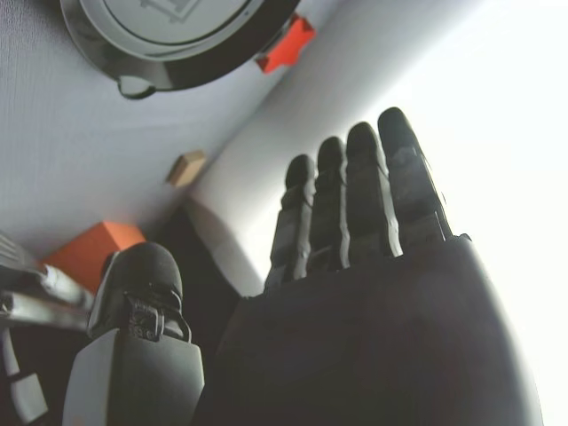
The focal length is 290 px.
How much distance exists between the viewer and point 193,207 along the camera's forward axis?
559 mm

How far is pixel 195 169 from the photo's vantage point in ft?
1.315

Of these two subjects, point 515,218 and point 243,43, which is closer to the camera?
point 243,43

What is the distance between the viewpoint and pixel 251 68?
0.969 feet

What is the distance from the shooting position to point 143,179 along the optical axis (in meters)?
0.358

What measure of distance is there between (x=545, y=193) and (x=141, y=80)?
403mm

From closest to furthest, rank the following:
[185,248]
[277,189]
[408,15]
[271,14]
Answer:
1. [271,14]
2. [408,15]
3. [277,189]
4. [185,248]

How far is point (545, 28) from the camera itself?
0.257m

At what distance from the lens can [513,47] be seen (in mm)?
271

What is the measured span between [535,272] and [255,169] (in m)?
0.395

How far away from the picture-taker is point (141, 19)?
0.172m

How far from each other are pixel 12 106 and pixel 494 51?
38.7 centimetres

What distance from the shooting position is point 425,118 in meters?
0.327

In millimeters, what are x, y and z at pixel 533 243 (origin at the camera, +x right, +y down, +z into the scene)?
(278, 21, 351)

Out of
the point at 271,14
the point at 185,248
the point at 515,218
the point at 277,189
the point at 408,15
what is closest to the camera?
the point at 271,14

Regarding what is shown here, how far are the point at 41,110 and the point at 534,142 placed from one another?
430mm

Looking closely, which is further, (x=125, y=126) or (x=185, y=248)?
(x=185, y=248)

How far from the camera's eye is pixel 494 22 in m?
0.267

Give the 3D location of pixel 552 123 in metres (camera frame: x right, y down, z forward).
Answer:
(0.250, -0.104, 0.289)

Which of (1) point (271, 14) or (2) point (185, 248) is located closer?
(1) point (271, 14)

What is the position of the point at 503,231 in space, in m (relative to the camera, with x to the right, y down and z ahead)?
(0.246, 0.006, 0.359)

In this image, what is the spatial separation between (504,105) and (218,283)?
569 mm

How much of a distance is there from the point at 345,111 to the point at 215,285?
0.457 metres
